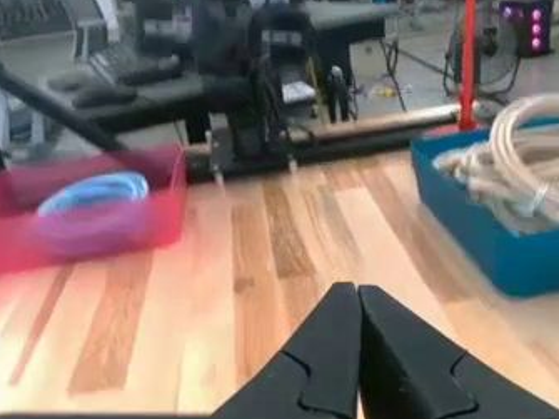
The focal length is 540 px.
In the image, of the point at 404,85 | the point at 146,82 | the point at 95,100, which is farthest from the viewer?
the point at 404,85

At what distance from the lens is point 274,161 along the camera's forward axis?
79.2 centimetres

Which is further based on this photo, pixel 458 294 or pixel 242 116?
pixel 242 116

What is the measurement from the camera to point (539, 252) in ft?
1.393

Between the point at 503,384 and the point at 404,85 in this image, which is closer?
the point at 503,384

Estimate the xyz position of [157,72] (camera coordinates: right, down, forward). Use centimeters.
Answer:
(-25.9, -29.3, 117.3)

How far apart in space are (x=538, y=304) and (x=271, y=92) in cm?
45.1

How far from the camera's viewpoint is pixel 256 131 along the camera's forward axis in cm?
78.5

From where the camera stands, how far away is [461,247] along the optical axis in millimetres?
533

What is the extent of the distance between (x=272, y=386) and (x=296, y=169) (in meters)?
0.735

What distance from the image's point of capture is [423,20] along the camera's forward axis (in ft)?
18.896

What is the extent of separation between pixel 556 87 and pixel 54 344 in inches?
170.35

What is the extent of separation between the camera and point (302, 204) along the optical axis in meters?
0.684

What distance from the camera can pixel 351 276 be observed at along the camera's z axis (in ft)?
1.699

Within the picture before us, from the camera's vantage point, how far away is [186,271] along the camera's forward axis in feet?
1.885

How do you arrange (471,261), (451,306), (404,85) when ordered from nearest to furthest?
(451,306), (471,261), (404,85)

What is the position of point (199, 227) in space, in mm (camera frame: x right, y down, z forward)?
(-97, 23, 667)

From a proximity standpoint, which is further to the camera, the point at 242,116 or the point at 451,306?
the point at 242,116

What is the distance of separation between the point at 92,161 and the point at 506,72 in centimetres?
435.3

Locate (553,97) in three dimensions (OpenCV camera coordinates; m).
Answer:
(0.267, -0.109, 0.513)

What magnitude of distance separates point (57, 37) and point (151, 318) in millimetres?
4964

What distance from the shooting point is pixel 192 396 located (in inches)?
15.97

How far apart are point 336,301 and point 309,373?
0.027 m
